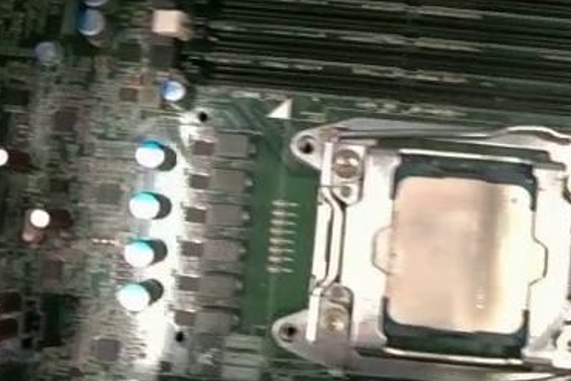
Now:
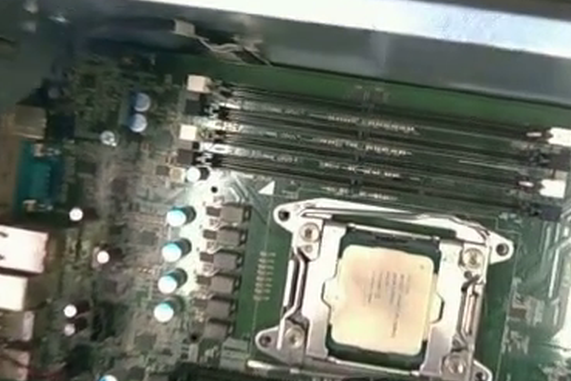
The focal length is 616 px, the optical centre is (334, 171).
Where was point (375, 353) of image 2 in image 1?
[454, 336]
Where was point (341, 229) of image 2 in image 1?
[391, 158]
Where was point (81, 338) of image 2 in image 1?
[7, 352]
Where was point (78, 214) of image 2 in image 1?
[1, 157]
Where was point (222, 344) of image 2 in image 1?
[223, 344]
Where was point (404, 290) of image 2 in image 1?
[489, 238]
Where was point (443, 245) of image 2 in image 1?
[538, 170]
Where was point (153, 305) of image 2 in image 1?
[119, 290]
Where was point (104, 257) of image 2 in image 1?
[42, 219]
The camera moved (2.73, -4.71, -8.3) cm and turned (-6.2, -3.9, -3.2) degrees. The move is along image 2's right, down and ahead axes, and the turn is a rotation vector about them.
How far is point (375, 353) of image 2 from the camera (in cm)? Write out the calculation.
In image 1: (454, 336)
Lens distortion: small
Corrected for the turn = (454, 336) rotated by (6.2, 3.9, 3.2) degrees = (487, 276)
Disparity in x = 487 - 375 = 112 px
Pixels from centre = 487 - 334 = 153 px
Depth = (focal length × move right - pixels from centre × move ahead) / disparity = (616 × 2.73 - 153 × (-8.3)) / 112 = (1681.68 - (-1269.9)) / 112 = 2951.58 / 112 = 26.4 cm
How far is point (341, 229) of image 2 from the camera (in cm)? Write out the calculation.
In image 1: (391, 158)
Lens distortion: small
Corrected for the turn = (391, 158) rotated by (6.2, 3.9, 3.2) degrees = (437, 95)
Disparity in y = 95 - 229 = -134 px
Pixels from centre = 95 - 171 = -76 px
Depth = (focal length × move down - pixels from centre × move ahead) / disparity = (616 × (-4.71) - (-76) × (-8.3)) / (-134) = (-2901.36 - 630.8) / (-134) = -3532.16 / (-134) = 26.4 cm
